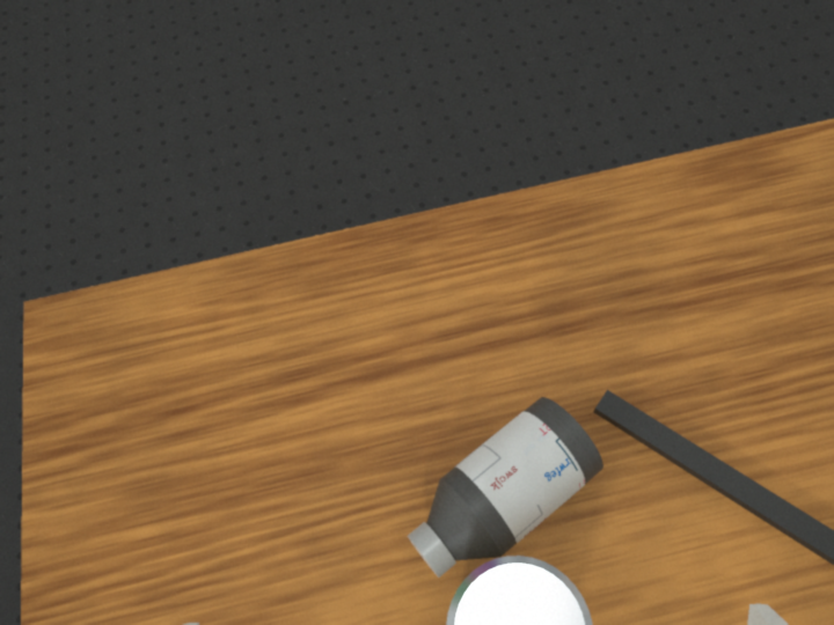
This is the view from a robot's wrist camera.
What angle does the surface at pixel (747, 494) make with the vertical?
89 degrees.
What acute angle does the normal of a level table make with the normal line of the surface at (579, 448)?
28 degrees.
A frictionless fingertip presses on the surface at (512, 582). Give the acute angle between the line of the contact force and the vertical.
0 degrees.
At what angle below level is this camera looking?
64 degrees.
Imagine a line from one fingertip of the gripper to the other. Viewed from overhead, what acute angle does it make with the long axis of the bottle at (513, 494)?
36 degrees.
